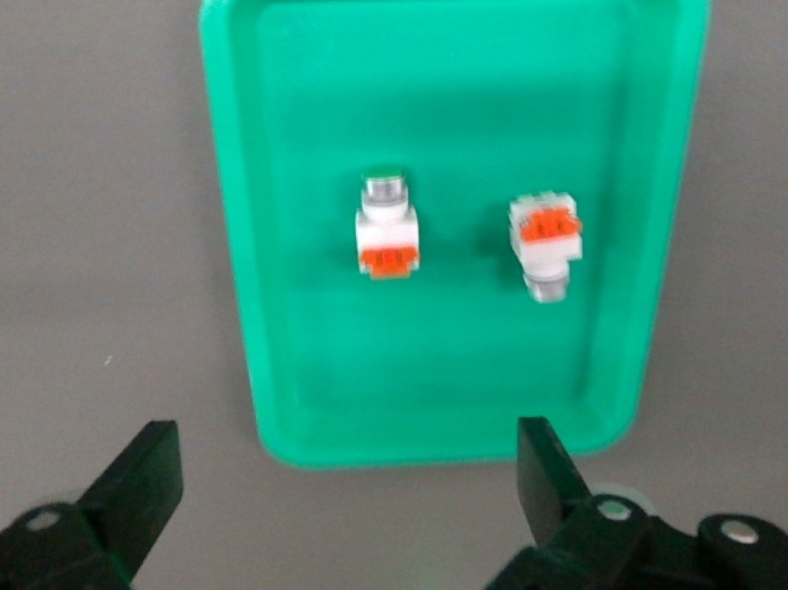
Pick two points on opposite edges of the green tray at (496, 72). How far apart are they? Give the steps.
Real size: about 26.2 cm
Edges: (227, 212), (675, 199)
Apparent size = sqrt((675 - 227)^2 + (212 - 199)^2) = 448 px
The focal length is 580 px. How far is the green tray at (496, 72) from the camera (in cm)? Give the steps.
Distance from the camera = focal length * real size / apparent size = 580 * 26.2 / 448 = 33.9 cm
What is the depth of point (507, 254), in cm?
38.0
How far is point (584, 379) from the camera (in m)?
0.422
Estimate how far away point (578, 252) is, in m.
0.349
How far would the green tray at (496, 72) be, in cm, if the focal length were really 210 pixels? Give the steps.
Distance from the camera = focal length * real size / apparent size = 210 * 26.2 / 448 = 12.3 cm
